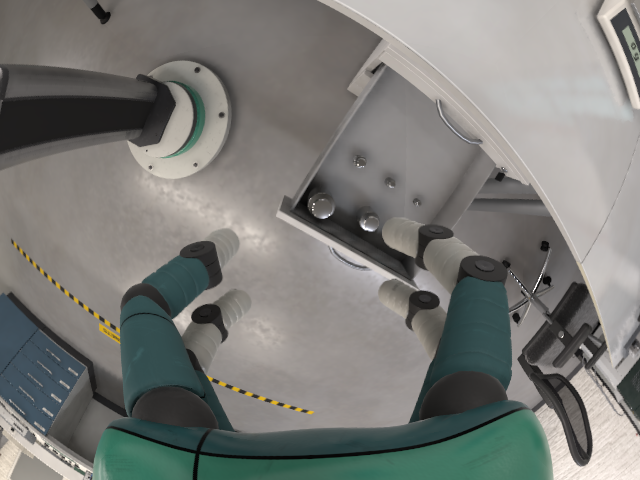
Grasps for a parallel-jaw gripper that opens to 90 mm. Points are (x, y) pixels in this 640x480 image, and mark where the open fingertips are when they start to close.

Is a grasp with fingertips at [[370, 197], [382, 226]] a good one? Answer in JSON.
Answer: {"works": false, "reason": "slips"}

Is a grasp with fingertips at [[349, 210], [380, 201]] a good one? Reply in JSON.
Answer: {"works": false, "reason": "misses"}

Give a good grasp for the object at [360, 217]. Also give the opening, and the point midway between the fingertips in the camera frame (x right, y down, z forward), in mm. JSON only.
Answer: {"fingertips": [[356, 226], [379, 211]], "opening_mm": 70, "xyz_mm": [123, -55, 654]}

